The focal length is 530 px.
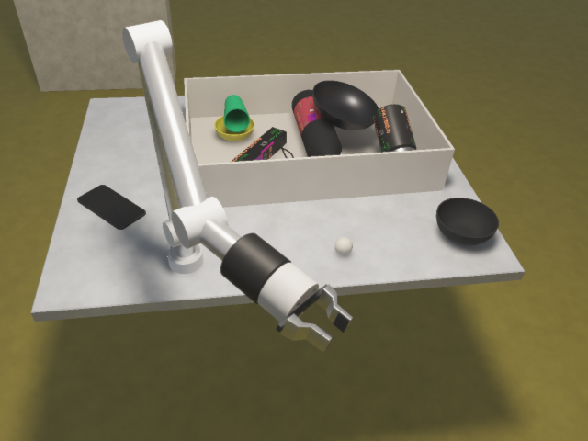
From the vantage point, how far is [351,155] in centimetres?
117.4

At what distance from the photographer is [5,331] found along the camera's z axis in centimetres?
183.7

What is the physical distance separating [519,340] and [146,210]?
141.6cm

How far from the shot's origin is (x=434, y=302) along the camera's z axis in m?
2.015

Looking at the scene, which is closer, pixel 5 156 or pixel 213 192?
pixel 213 192

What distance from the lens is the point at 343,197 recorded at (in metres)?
1.251

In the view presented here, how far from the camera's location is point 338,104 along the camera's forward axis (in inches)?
55.43

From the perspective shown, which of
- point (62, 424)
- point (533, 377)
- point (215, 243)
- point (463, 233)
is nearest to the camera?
point (215, 243)

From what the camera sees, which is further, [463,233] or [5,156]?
[5,156]

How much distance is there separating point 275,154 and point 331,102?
0.678 feet

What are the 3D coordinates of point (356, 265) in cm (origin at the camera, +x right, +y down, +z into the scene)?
(12.7, 9.3, 108.9)

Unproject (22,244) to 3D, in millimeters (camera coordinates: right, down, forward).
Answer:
(-1099, 99, 2149)

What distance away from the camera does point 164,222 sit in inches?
39.02

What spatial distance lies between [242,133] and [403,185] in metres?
0.460

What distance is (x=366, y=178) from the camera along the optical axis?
1.224m

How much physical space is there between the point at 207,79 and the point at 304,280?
36.94 inches

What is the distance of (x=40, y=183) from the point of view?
2448 mm
